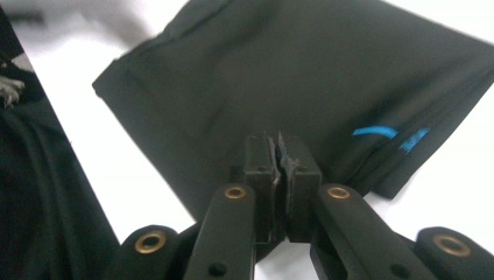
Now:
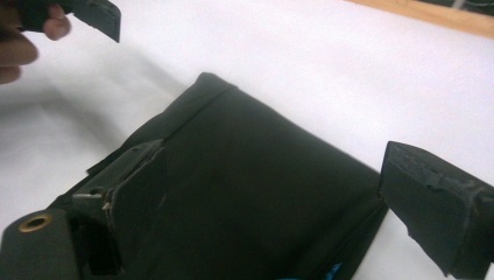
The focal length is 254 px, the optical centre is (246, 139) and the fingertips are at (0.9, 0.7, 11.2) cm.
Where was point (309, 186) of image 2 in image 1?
[389, 53]
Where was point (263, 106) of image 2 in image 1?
out of view
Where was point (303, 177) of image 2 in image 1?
[381, 46]
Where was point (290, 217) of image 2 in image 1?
[367, 83]
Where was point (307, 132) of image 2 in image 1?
[383, 2]
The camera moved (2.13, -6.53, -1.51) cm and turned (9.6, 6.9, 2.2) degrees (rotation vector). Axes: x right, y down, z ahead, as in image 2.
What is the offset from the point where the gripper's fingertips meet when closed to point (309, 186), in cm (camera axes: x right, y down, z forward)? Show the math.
Same point in image 1: (389, 53)
Lens distortion: small
Corrected for the turn = (389, 53) rotated by (-9.6, -6.9, -2.2) degrees = (344, 97)
Shift in y = 97 − 186 = -89 px
Pixels from centre = 97 − 139 = -42 px
Depth = (focal length × move down − pixels from centre × move ahead) ÷ shift = (254 × (-6.53) − (-42) × (-1.51)) ÷ (-89) = (-1658.62 − 63.42) ÷ (-89) = -1722.04 ÷ (-89) = 19.3 cm
Right of the camera = (x − centre x) × depth ÷ focal length = (309 − 246) × 19.3 ÷ 254 = 4.8 cm
Down from the camera = (y − centre y) × depth ÷ focal length = (186 − 139) × 19.3 ÷ 254 = 3.6 cm
From the fingertips = (right, down, depth) − fingertips = (4.8, 3.6, 19.3) − (0.9, 0.7, 11.2) = (3.9, 2.9, 8.1) cm
Between the fingers? no
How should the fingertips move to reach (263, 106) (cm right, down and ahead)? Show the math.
Same point in image 1: out of view, so can't triangulate
Estimated depth ≈ 24.5 cm
Right of the camera = (x − centre x) × depth ÷ focal length = (263 − 246) × 24.5 ÷ 254 = 1.6 cm
Down from the camera = (y − centre y) × depth ÷ focal length = (106 − 139) × 24.5 ÷ 254 = -3.2 cm
From the fingertips = (right, down, depth) − fingertips = (1.6, -3.2, 24.5) − (0.9, 0.7, 11.2) = (0.7, -3.9, 13.3) cm
Between the fingers? no
